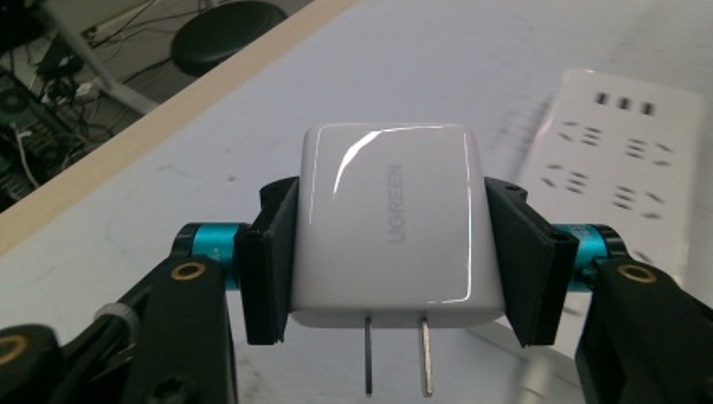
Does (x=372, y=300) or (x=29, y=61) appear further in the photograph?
(x=29, y=61)

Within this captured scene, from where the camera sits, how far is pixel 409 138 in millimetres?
111

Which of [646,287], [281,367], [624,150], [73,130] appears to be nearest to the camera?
[646,287]

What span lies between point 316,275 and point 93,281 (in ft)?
0.789

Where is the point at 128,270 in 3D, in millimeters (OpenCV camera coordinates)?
(-160, 48, 255)

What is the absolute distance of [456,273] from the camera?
8.9 centimetres

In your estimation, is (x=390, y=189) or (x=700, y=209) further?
(x=700, y=209)

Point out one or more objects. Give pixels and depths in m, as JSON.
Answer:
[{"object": "white table sheet", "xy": [169, 209], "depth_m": 0.283}, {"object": "white charger", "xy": [387, 228], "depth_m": 0.094}, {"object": "white power strip", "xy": [621, 159], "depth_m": 0.223}]

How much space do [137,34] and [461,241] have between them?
230.4cm

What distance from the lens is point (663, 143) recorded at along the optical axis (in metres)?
0.226

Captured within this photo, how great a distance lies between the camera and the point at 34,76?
5.438 feet

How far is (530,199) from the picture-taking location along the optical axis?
21.4cm

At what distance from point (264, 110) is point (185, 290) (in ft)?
0.972

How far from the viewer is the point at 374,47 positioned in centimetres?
37.8

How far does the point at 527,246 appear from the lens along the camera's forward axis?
79 millimetres

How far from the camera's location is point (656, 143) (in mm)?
227

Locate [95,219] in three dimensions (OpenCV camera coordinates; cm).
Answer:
(-20.7, 1.4, 28.6)

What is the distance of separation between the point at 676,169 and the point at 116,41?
231.3cm
